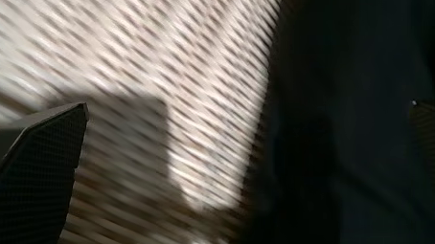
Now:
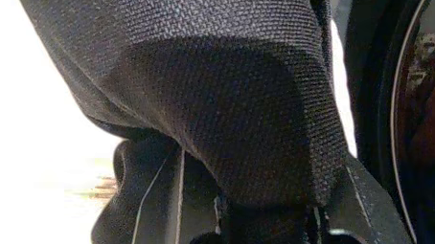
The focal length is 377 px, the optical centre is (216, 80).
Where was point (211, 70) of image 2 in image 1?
moved
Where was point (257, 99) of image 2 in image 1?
moved
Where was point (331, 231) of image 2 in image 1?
moved
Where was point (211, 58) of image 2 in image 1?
moved
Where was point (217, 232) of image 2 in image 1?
moved
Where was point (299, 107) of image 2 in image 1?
moved
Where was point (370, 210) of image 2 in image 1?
on the gripper
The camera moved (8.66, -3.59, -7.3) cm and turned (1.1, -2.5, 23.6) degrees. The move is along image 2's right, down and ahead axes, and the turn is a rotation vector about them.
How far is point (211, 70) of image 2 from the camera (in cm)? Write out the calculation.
Same point in image 1: it moved, so can't triangulate
Depth ~ 6.3 cm
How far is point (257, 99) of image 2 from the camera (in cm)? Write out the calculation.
Same point in image 1: it moved, so can't triangulate
Depth ~ 6.5 cm
